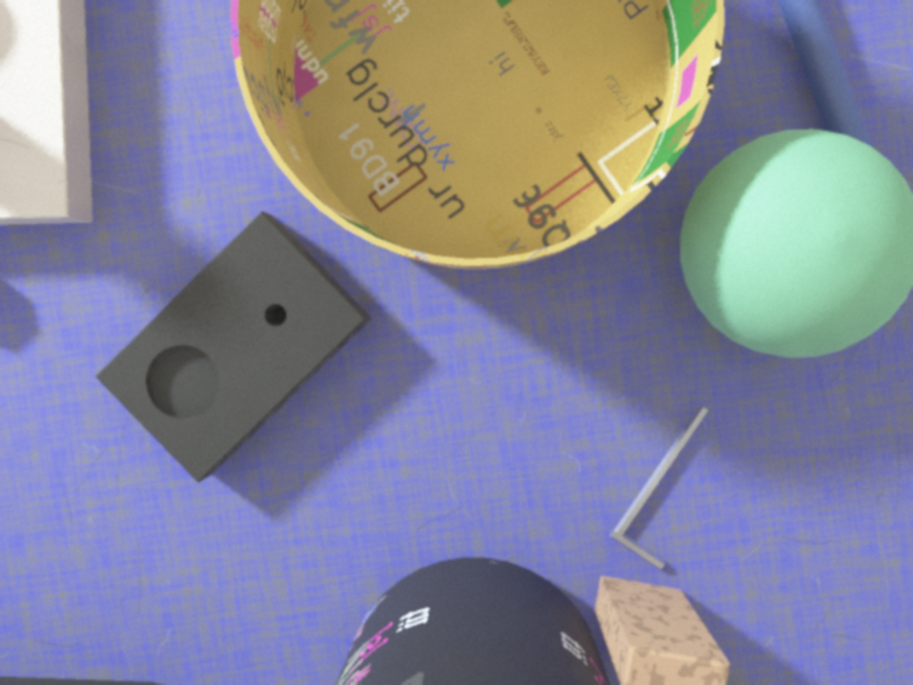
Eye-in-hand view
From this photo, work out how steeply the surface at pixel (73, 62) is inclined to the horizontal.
90°

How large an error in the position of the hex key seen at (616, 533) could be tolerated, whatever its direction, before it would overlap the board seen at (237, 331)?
92 mm

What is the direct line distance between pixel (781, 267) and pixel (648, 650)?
92 mm

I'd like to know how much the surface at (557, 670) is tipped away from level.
90°

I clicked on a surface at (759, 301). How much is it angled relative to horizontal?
49°

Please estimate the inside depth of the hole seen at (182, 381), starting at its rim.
4 mm

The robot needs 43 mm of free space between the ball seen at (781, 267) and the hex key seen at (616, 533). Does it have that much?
no

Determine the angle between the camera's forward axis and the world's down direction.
3°

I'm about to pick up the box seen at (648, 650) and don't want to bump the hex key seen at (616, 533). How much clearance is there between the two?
5 mm

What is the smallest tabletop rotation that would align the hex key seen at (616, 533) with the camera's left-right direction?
56°

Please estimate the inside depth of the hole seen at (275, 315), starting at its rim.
11 mm

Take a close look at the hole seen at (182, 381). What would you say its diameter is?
21 mm

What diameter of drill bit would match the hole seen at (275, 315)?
6 mm

